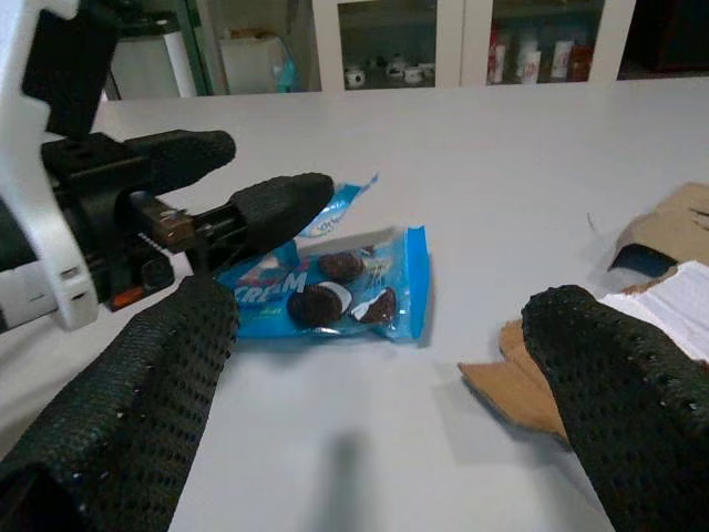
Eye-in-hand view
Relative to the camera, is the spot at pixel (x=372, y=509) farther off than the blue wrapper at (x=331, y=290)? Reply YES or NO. NO
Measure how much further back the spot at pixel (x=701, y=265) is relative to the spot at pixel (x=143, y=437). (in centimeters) 14.5 centimetres farther.
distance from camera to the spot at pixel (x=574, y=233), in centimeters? Roughly 29.3 centimetres.
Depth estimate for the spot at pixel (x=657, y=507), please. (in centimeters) Roughly 6.2 centimetres from the viewpoint.
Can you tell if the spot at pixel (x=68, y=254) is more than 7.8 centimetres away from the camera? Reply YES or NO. YES
